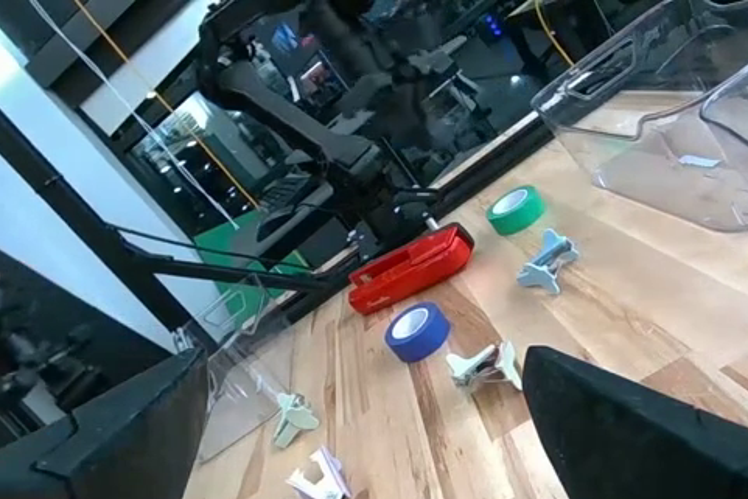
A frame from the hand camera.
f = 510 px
1. Is the green tape roll narrow enough to fit between gripper fingers that open to 0.088 m? Yes or no?
yes
2. Looking through the camera, how would the red stapler at pixel (429, 258) have to move, left/right, up/down and forward/back, to end up at the green tape roll at pixel (515, 210)?
right: 0.088 m, then up: 0.051 m, then back: 0.029 m
